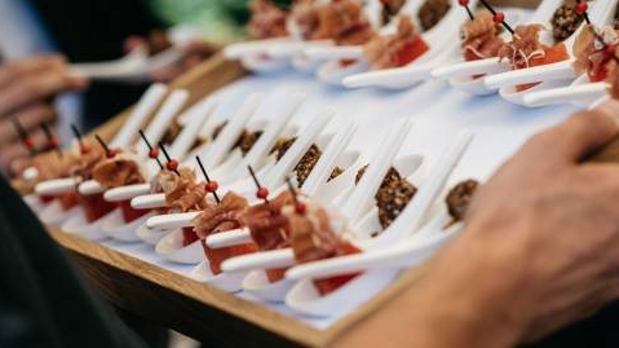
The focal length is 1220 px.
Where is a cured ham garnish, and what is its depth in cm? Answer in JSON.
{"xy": [319, 242], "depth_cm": 59.9}
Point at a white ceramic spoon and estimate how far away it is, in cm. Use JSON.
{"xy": [601, 88], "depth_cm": 63.9}
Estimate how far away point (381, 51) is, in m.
0.797
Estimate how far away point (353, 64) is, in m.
0.835
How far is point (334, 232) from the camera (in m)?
0.606
